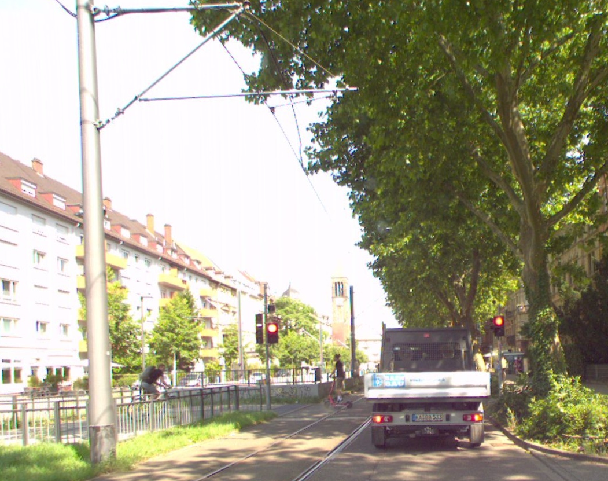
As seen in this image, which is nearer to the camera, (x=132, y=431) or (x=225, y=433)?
(x=132, y=431)

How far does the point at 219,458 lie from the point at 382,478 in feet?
11.7

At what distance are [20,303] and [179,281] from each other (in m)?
27.6

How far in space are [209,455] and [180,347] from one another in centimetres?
4362

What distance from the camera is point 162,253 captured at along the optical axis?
75.2 metres

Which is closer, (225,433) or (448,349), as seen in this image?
(448,349)

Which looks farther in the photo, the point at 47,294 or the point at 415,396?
the point at 47,294

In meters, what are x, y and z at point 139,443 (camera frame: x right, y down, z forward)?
(-3.08, 3.85, 10.98)

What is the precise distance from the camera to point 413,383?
8864 millimetres

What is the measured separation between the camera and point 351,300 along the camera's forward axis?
3923 centimetres

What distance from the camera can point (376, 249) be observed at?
29.1 m

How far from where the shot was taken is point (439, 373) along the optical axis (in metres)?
10.6

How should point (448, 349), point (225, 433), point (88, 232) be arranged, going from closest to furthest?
1. point (88, 232)
2. point (448, 349)
3. point (225, 433)

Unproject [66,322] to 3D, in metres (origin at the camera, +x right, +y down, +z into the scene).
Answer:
(-20.38, 7.60, 54.31)

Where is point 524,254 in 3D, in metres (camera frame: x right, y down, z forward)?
(5.86, 0.29, 14.34)

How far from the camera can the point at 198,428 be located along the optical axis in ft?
43.1

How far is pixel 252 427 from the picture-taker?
1437 centimetres

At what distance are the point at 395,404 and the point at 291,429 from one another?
4874 millimetres

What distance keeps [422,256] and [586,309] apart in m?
11.6

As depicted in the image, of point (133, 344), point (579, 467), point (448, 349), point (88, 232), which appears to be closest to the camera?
point (579, 467)

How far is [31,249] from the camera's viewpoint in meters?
51.5

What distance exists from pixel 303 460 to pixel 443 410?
2747mm

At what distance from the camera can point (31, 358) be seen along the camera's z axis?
49105 mm
